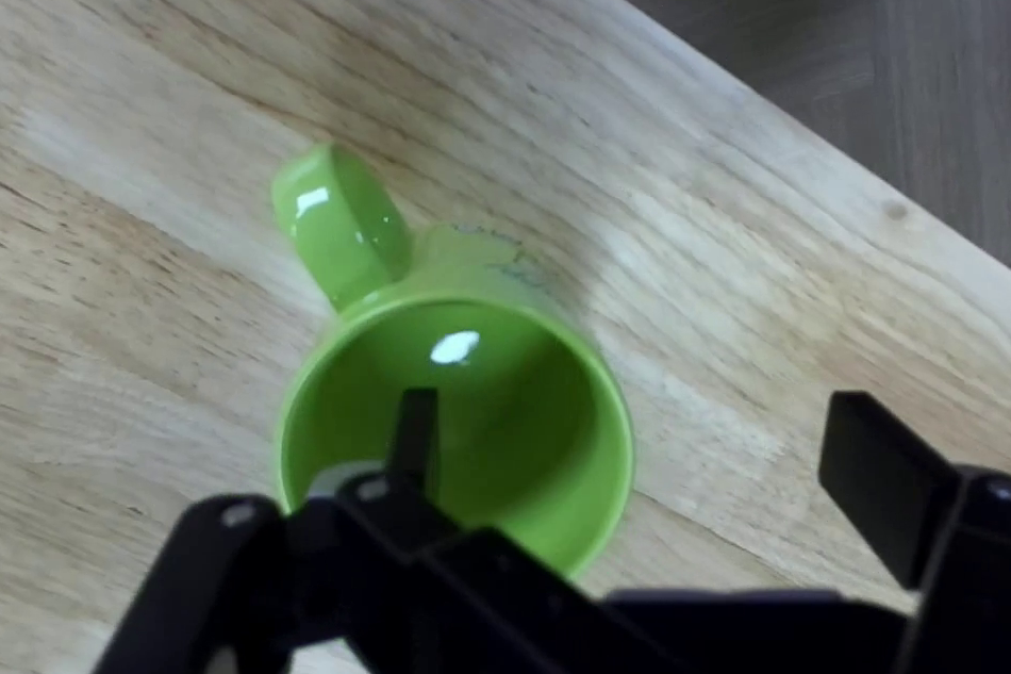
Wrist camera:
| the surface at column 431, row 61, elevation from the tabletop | 0.0 cm |
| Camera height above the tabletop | 25.8 cm |
